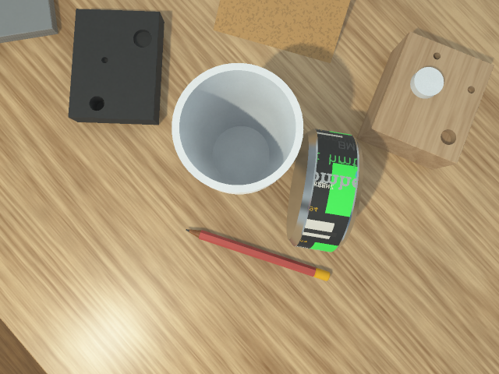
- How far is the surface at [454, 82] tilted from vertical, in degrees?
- ~90°
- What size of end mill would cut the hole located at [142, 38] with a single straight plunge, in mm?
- ~15 mm
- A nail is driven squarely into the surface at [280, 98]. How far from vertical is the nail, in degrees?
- ~89°
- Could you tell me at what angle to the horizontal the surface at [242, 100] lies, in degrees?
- ~85°
